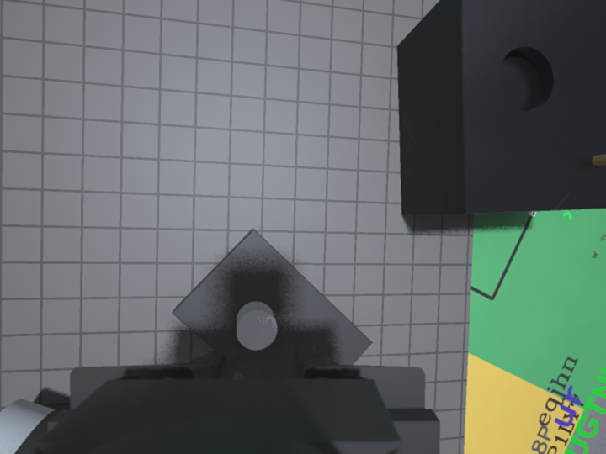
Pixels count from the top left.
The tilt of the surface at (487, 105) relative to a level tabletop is 0°.
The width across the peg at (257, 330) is 1.9 cm.
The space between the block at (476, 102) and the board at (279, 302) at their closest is 6.6 cm.
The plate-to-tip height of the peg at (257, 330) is 1.7 cm.
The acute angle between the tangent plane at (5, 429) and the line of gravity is 15°.
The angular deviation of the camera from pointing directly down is 10°.
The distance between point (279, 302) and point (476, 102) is 13.1 cm.
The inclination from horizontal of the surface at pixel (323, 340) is 0°.
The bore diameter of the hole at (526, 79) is 2.7 cm.
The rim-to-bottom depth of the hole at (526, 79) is 0.7 cm.
